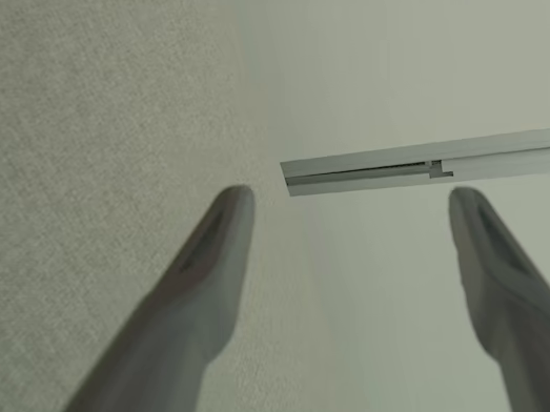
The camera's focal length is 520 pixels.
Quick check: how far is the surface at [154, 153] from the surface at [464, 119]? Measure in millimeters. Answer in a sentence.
The straight-line distance between the surface at [154, 153] and the surface at [464, 119] is 530 mm.
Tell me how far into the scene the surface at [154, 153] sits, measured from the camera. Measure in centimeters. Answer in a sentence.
Seen from the camera, the surface at [154, 153] lies at a depth of 26 cm.
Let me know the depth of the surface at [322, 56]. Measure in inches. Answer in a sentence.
The camera sees the surface at [322, 56] at a depth of 27 in.
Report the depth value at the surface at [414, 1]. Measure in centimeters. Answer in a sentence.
From the lens, the surface at [414, 1] is about 61 cm away.
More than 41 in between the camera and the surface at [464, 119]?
no
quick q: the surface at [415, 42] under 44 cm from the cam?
no
